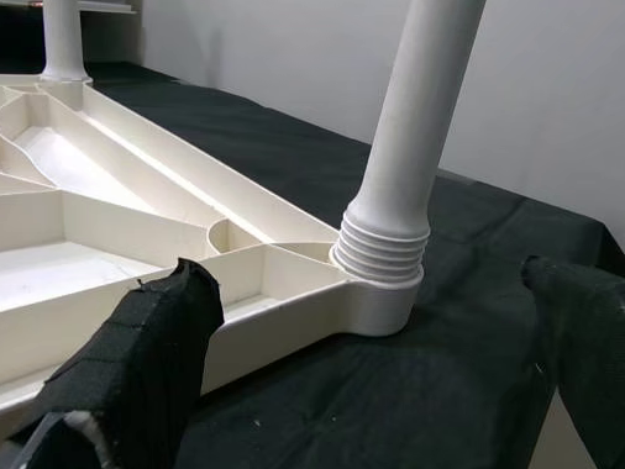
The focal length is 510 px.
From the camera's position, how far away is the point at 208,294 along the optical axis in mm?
98

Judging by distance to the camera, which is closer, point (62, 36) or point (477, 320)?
point (477, 320)

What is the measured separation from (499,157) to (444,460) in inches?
18.69

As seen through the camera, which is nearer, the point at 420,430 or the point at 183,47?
the point at 420,430

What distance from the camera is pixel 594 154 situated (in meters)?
0.542

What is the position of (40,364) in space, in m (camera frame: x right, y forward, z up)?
(-0.104, 0.199, -0.050)

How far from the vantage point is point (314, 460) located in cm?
18.9

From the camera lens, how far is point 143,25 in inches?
33.22

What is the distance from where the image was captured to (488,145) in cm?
60.0

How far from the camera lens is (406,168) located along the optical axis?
0.849ft

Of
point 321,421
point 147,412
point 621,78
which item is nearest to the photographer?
point 147,412

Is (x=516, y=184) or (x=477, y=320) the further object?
(x=516, y=184)

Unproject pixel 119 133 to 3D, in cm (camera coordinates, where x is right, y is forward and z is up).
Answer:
(-18.3, 48.6, 9.6)

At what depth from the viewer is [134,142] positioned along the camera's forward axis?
0.468 m

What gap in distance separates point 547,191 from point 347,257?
1.311 ft

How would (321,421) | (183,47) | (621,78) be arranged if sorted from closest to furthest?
1. (321,421)
2. (621,78)
3. (183,47)

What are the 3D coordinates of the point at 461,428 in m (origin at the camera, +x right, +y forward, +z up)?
(0.064, 0.214, -0.084)

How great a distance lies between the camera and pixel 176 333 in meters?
0.081

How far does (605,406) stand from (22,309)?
19.0 centimetres

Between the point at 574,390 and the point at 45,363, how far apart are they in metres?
0.190

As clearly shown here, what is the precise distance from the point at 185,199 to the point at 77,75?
0.982ft

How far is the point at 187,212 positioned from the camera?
35.0 cm
